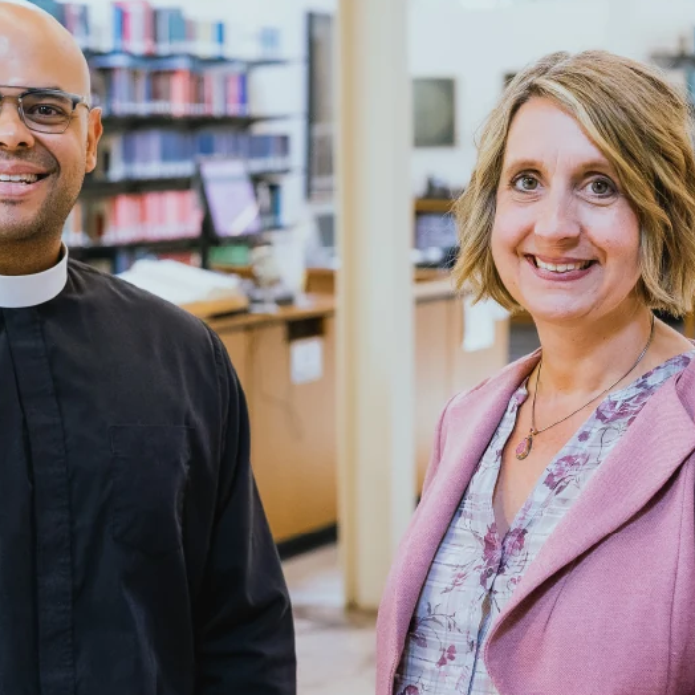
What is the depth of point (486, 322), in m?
7.383
